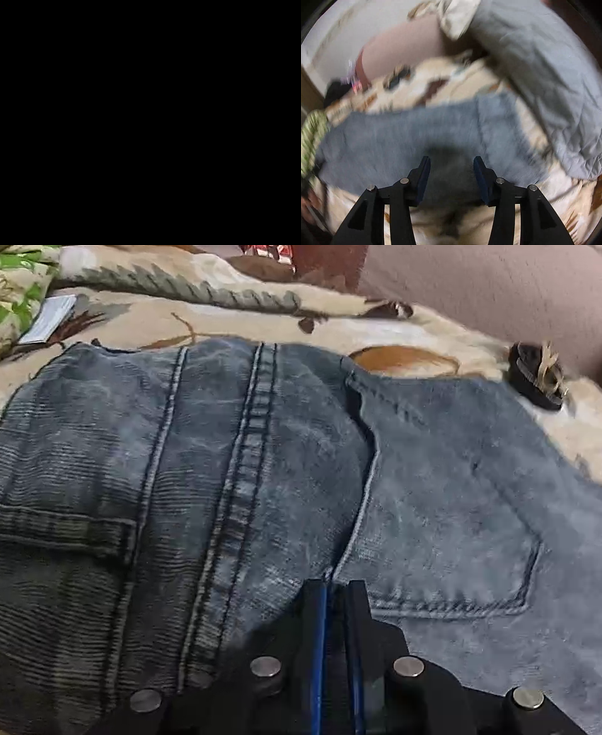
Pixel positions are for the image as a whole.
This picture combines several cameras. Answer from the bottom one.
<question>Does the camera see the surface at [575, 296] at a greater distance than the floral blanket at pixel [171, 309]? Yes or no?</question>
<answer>yes</answer>
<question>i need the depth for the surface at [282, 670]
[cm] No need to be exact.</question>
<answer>7 centimetres</answer>
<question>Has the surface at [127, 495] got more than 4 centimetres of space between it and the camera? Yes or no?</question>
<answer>yes</answer>
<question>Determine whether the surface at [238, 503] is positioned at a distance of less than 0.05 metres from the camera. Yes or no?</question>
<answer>no</answer>
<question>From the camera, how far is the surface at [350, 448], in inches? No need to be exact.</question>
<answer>6 inches</answer>
